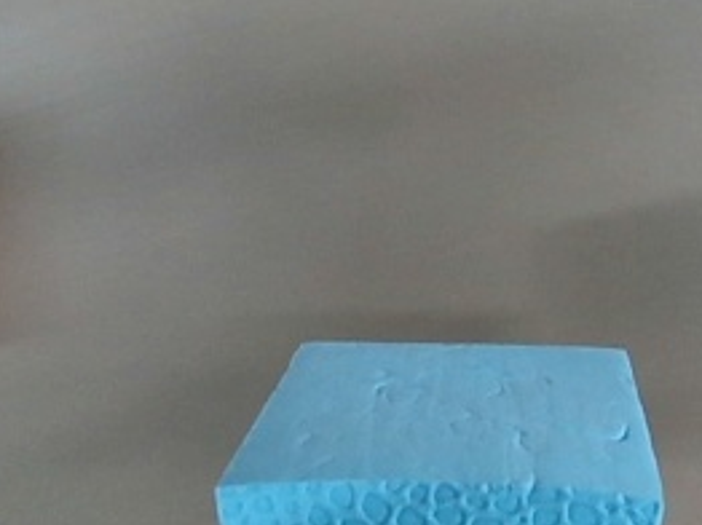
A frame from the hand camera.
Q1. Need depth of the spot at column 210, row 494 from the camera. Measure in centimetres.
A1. It's 28.5 centimetres away.

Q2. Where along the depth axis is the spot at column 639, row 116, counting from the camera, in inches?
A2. That's 9.1 inches.

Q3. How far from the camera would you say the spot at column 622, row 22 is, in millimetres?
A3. Around 227 millimetres.

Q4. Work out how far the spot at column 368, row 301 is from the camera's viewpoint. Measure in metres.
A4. Approximately 0.259 metres.

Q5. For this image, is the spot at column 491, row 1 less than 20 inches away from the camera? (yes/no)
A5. Yes

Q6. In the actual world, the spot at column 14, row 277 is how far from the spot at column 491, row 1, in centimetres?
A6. About 14.0 centimetres.

